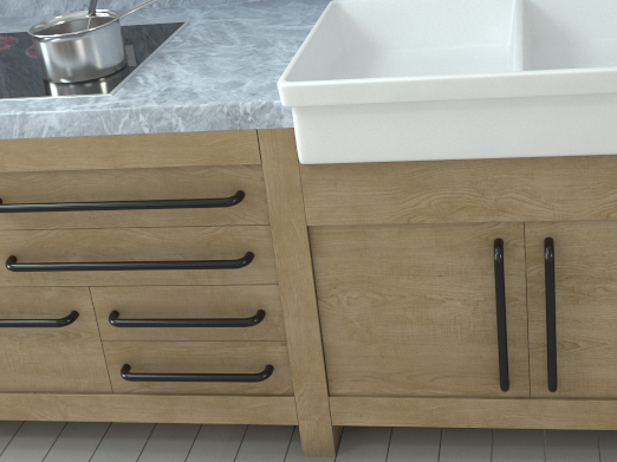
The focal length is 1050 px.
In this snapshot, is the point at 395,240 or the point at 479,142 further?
the point at 395,240

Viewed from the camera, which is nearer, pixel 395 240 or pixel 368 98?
pixel 368 98

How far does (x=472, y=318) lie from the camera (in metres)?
2.45

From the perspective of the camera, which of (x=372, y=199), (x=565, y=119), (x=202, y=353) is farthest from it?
(x=202, y=353)

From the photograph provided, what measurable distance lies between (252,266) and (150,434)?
672 mm

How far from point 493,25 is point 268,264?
90cm

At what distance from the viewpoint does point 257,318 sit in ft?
8.26

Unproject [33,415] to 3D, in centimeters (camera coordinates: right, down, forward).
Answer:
(-73, 49, 282)

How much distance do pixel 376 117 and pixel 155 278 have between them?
0.71 m

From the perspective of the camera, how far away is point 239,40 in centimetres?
277

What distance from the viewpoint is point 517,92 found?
2123mm

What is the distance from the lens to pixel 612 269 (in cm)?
233

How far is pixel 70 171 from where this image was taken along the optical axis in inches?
97.4

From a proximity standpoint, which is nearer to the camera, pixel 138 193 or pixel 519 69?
pixel 519 69

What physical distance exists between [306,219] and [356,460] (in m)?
0.68

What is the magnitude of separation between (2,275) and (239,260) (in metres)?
0.64

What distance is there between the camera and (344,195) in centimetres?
236

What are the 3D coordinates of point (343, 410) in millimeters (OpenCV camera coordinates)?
(87, 446, 2625)

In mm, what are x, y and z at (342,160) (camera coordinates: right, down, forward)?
(74, -156, 2295)

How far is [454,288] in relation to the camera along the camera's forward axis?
2.42 m

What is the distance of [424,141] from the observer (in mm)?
2236

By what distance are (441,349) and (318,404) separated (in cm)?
35

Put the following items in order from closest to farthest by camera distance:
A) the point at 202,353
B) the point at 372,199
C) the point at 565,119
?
the point at 565,119 < the point at 372,199 < the point at 202,353
